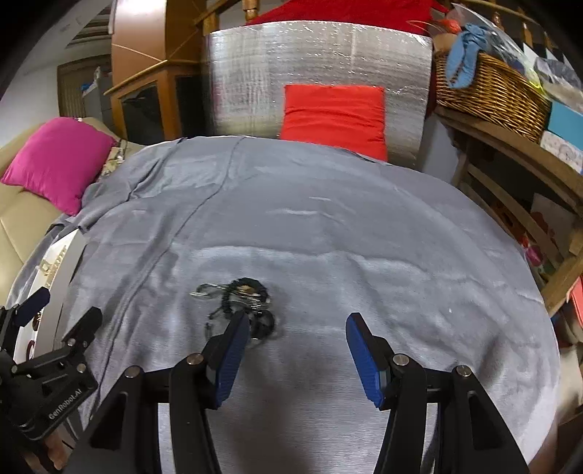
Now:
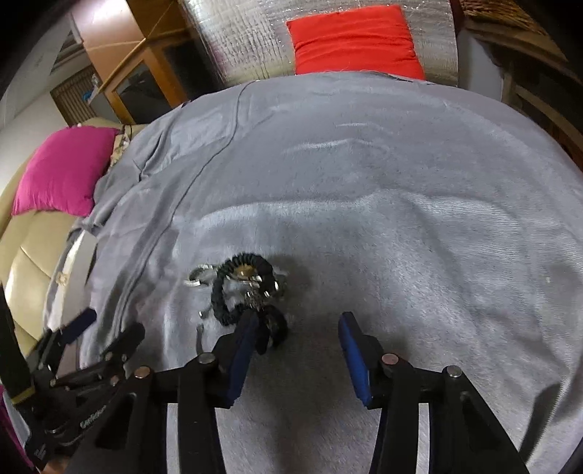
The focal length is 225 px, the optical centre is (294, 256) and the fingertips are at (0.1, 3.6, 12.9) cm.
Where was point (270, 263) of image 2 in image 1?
[264, 287]
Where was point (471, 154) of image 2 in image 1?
[404, 229]
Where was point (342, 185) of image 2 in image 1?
[310, 244]
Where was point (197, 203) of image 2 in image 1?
[195, 237]
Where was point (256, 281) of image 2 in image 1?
[254, 297]
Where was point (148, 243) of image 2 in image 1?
[150, 259]
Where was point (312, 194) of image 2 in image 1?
[290, 248]
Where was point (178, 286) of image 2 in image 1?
[183, 296]
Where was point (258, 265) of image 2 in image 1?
[256, 287]
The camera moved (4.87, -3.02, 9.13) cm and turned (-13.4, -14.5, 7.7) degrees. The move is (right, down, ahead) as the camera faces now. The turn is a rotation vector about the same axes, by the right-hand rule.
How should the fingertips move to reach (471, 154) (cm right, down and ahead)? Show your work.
Same point in image 1: (404, 229)
Lens distortion: too large to triangulate
Depth by eye ≈ 18.4 cm
Right of the camera ≈ 21.1 cm
Down from the camera ≈ -12.2 cm
Offset = (right, down, depth) − fingertips = (21.1, -12.2, 18.4) − (0.1, 3.6, 12.9) = (21.0, -15.8, 5.5) cm
Between the fingers? no
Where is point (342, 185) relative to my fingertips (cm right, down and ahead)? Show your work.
Same point in image 1: (310, 244)
Lens distortion: too large to triangulate
Depth by eye ≈ 20.5 cm
Right of the camera ≈ 4.6 cm
Down from the camera ≈ -6.9 cm
Offset = (right, down, depth) − fingertips = (4.6, -6.9, 20.5) − (0.1, 3.6, 12.9) = (4.5, -10.5, 7.6) cm
Between the fingers? no
